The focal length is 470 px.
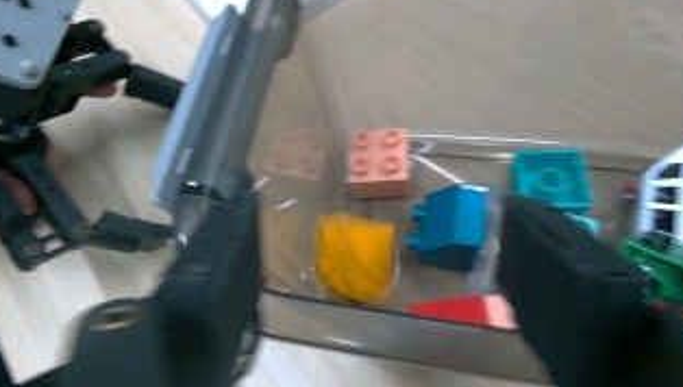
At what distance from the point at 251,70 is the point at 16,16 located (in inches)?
4.05

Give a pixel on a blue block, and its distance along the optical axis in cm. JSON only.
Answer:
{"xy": [451, 225], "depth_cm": 21.6}

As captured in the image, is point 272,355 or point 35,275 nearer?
point 272,355

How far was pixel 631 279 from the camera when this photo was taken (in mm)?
69

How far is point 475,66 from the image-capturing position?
0.303 meters

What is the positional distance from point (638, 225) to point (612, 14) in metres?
0.174

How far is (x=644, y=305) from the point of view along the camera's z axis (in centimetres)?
6.9

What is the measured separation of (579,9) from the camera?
0.317 m

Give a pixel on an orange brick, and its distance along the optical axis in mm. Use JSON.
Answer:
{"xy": [379, 161], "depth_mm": 250}

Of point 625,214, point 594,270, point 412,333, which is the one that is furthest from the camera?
point 625,214

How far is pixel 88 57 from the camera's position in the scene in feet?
0.897

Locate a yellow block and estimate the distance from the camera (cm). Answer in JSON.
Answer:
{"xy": [353, 255], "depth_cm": 21.7}

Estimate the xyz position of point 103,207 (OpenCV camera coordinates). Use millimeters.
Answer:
(-143, 8, 282)

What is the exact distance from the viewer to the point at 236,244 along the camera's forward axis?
82 mm

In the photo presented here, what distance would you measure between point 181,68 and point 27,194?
0.470ft

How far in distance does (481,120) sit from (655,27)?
0.446ft

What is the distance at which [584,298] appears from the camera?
71 mm

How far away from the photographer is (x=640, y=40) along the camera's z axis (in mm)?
299

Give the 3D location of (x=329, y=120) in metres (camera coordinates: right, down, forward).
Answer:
(-0.006, -0.038, 0.244)

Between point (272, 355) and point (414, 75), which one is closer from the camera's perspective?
point (272, 355)
